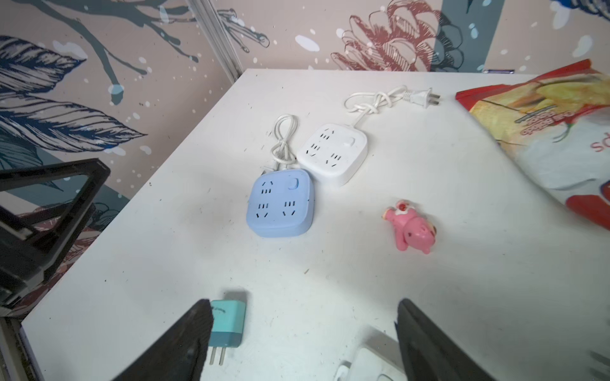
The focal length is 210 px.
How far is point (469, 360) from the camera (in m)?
0.061
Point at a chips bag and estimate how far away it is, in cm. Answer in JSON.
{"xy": [545, 116], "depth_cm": 25.0}
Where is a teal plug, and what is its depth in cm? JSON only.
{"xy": [227, 310], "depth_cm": 25.8}
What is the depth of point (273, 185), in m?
0.337
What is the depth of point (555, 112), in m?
0.246
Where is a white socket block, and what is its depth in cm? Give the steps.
Location: (331, 155)
Opposite edges: (313, 177), (354, 128)
Size in pixels = √((354 - 313)² + (177 - 128)²) = 64 px
Real size ≈ 10.2 cm
Depth = focal length · real size / size in pixels = 210 · 10.2 / 64 = 33.5 cm
